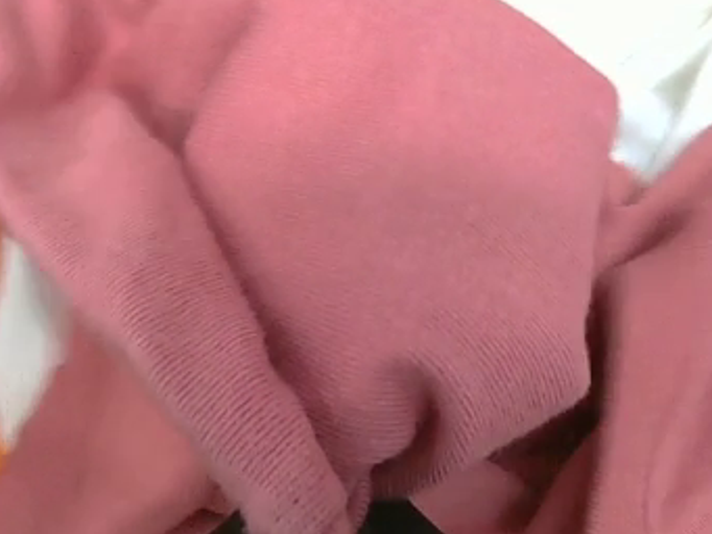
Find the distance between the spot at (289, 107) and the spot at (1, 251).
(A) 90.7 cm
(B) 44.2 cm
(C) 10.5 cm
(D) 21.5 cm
(C) 10.5 cm
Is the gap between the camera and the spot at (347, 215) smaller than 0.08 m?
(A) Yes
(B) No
(B) No
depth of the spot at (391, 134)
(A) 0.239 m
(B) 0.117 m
(B) 0.117 m
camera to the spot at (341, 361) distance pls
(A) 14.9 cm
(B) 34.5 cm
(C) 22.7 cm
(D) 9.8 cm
(D) 9.8 cm
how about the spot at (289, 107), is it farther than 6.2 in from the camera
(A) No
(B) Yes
(A) No
